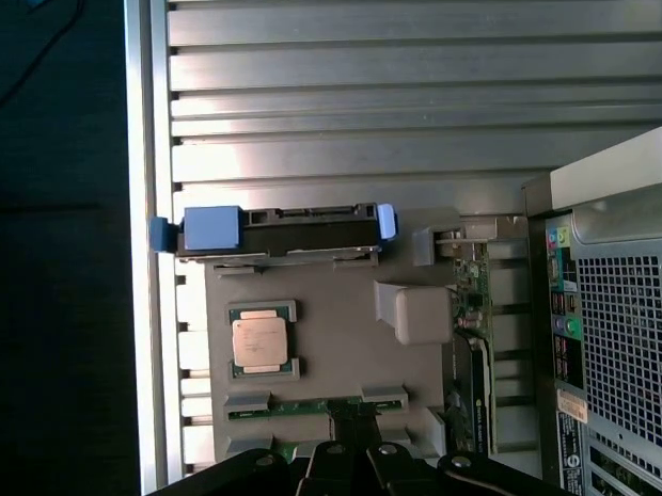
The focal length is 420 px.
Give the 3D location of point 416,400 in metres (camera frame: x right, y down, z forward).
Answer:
(0.071, 0.127, 0.346)

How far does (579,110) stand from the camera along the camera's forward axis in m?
0.38

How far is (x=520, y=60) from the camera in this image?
37.9cm

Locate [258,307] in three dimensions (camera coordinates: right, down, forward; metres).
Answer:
(-0.058, 0.048, 0.338)

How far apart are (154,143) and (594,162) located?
1.115ft

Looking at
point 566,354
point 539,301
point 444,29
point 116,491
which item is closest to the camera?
point 566,354

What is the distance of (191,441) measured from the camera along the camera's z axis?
13.75 inches

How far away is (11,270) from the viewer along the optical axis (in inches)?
47.41

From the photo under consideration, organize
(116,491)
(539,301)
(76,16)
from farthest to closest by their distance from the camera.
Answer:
1. (76,16)
2. (116,491)
3. (539,301)

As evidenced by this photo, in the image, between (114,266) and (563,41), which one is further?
(114,266)

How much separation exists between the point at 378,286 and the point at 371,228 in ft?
0.49

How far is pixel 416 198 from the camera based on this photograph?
369 millimetres

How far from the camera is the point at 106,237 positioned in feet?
3.96

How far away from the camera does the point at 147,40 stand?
37.2 cm

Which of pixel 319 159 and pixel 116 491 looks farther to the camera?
pixel 116 491

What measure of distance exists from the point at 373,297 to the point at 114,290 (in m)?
1.07

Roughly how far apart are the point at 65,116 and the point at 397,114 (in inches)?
48.51

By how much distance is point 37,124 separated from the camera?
123.3cm

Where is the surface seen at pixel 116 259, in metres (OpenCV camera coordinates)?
(-0.615, 0.034, 1.203)

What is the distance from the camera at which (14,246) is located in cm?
120.8

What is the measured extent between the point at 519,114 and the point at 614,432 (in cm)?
26.5

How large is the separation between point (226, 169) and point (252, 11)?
0.471ft

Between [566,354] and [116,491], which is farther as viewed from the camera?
[116,491]
